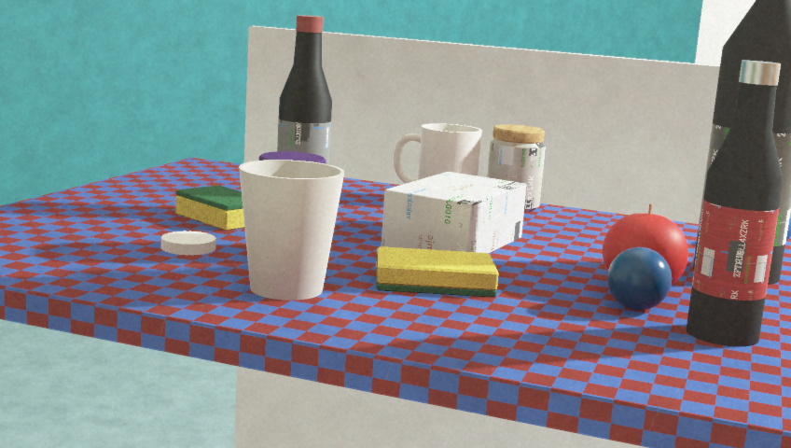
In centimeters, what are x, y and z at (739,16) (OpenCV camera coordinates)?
(94.6, -57.1, 289.5)

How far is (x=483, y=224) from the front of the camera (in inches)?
43.01

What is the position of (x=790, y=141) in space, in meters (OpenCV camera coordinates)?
(0.390, -0.082, 1.039)

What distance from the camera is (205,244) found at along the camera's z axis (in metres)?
1.040

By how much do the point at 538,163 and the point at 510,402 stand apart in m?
0.615

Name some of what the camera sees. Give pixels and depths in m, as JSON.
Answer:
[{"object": "bottle", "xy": [739, 218], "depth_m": 0.846}, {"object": "cup", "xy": [289, 225], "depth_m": 0.887}]

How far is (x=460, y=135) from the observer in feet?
4.283

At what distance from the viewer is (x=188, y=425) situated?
2.331m

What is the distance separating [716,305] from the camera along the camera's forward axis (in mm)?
866

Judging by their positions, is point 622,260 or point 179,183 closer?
point 622,260

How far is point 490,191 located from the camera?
112.5 centimetres

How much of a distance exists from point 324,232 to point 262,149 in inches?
34.14

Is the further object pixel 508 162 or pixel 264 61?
pixel 264 61

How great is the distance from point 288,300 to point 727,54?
50.4cm

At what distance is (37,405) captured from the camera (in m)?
2.379

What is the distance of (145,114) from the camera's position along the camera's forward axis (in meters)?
4.124

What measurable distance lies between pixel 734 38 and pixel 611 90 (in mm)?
497
